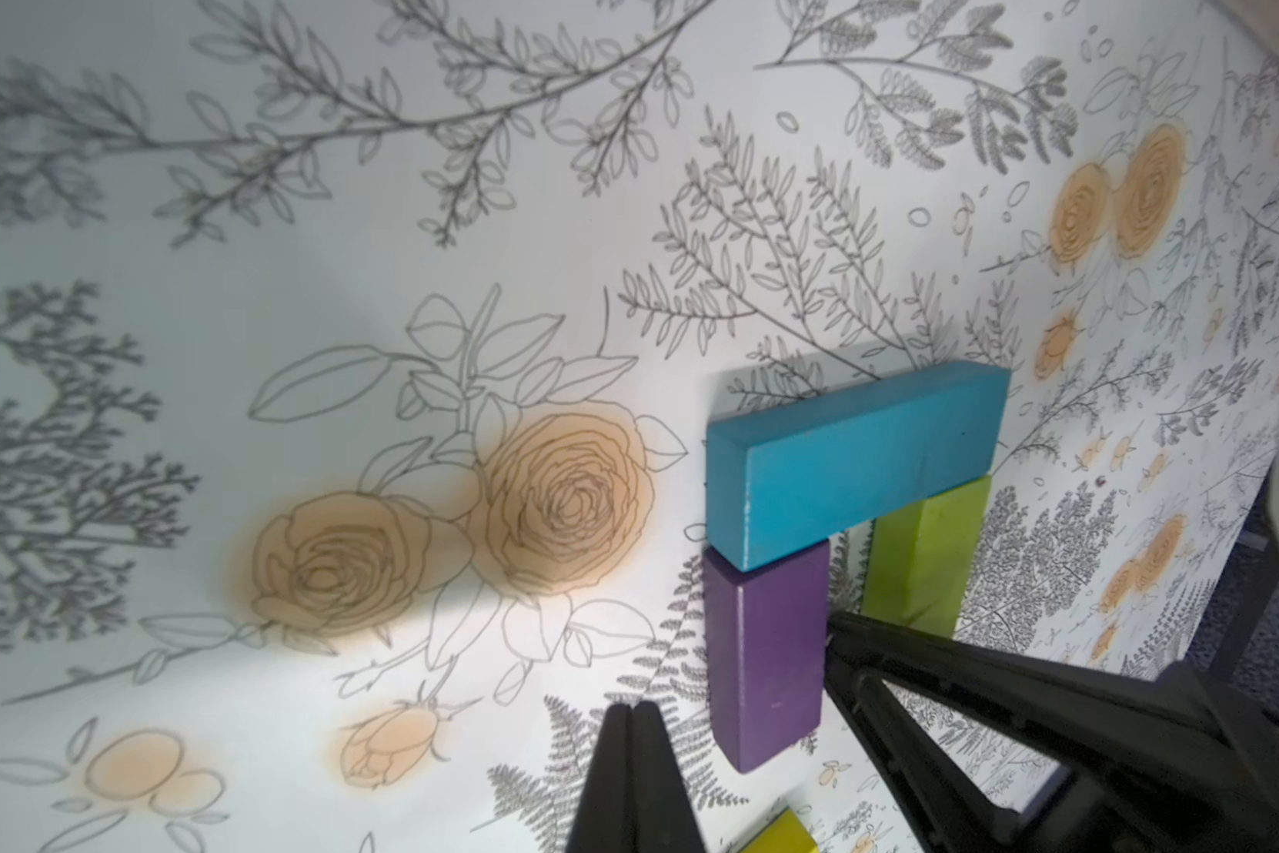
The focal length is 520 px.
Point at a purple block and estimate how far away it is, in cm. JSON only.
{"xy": [766, 662], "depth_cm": 12.7}
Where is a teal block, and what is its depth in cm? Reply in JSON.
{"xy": [853, 460], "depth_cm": 12.0}
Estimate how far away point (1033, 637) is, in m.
0.242
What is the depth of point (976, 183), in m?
0.132
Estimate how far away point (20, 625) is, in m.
0.072
